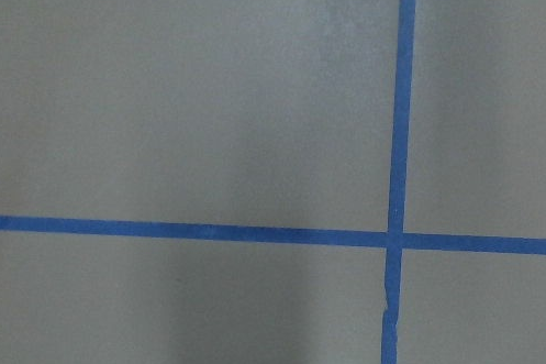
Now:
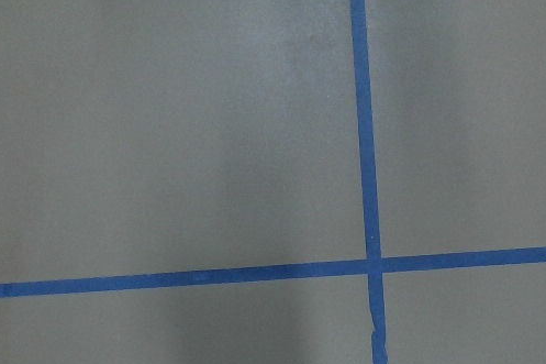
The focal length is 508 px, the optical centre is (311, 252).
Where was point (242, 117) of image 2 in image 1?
[271, 66]
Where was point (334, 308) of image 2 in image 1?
[347, 280]
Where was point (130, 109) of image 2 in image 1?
[153, 45]
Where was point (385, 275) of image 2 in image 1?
[404, 251]
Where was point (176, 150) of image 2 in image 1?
[197, 94]
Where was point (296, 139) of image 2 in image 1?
[326, 96]
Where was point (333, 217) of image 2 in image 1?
[357, 184]
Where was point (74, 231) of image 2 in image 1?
[80, 168]
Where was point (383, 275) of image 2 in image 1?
[403, 251]
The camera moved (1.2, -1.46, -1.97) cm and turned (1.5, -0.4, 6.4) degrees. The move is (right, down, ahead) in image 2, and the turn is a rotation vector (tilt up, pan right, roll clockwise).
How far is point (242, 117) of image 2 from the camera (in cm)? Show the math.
Same point in image 1: (271, 66)
Lens distortion: small
Corrected for the turn = (271, 66) rotated by (-1.5, 0.4, -6.4) degrees = (255, 86)
Parallax in y = 86 - 117 = -31 px
Pixels from centre = 86 - 252 = -166 px
Depth = (focal length * move down - pixels from centre * move ahead) / parallax = (508 * (-1.46) - (-166) * (-1.97)) / (-31) = (-741.68 - 327.02) / (-31) = -1068.7 / (-31) = 34.5 cm
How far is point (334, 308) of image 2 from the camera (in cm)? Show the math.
Same point in image 1: (347, 280)
Lens distortion: small
Corrected for the turn = (347, 280) rotated by (-1.5, 0.4, -6.4) degrees = (354, 289)
Parallax in x = 354 - 334 = 20 px
Pixels from centre = 354 - 311 = 43 px
Depth = (focal length * move right - pixels from centre * move ahead) / parallax = (508 * 1.2 - 43 * (-1.97)) / 20 = (609.6 - (-84.71)) / 20 = 694.31 / 20 = 34.7 cm
